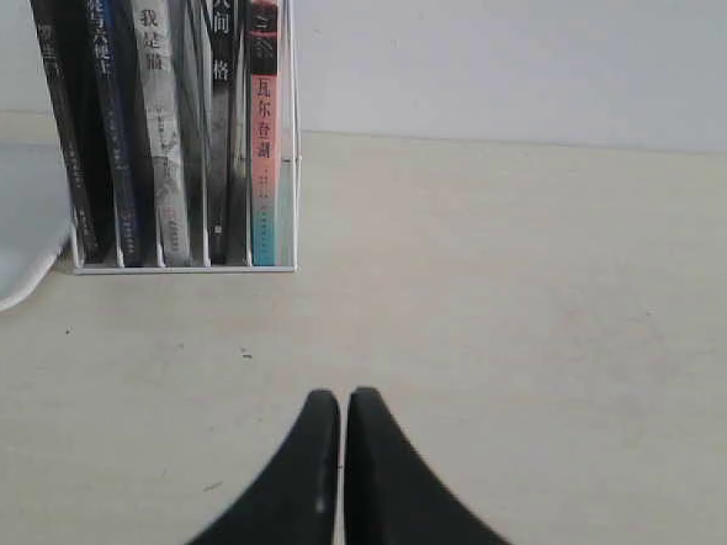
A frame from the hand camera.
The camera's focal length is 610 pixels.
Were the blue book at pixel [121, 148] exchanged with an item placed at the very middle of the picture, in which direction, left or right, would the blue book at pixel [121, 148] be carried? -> right
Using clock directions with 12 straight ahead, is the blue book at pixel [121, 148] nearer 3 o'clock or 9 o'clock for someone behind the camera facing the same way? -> 9 o'clock
